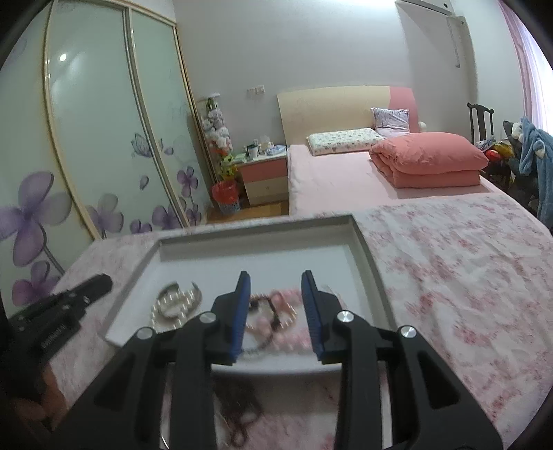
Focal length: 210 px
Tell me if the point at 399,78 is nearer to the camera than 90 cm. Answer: No.
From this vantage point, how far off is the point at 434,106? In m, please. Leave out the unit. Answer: 1.626
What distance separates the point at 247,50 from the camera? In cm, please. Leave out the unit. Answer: 158.2
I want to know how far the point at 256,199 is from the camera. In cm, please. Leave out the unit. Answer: 210.8
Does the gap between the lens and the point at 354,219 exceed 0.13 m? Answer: Yes.
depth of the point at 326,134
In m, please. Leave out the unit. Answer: 1.832
